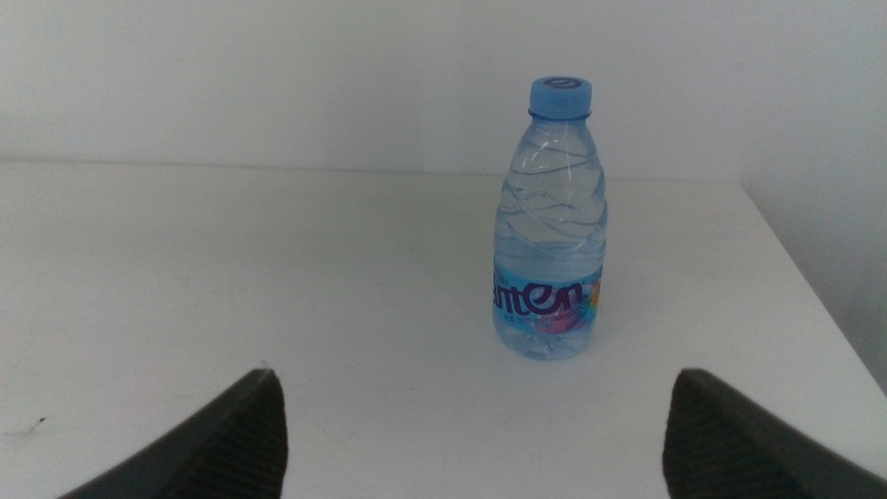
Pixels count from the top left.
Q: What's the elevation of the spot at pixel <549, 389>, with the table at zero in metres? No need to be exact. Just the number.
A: 0.00
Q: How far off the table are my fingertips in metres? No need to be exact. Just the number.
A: 0.16
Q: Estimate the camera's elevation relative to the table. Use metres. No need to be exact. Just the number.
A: 0.25
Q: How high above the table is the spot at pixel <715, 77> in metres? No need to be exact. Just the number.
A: 0.10
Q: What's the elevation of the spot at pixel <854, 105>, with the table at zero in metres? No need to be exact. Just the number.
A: 0.08
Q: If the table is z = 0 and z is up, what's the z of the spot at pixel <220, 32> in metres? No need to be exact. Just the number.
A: 0.14
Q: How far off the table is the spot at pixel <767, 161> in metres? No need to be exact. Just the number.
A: 0.03
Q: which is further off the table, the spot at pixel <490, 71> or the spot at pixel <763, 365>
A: spot at pixel <490, 71>
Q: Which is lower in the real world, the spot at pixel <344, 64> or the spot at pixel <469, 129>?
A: spot at pixel <469, 129>
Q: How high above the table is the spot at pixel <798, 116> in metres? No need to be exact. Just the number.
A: 0.07
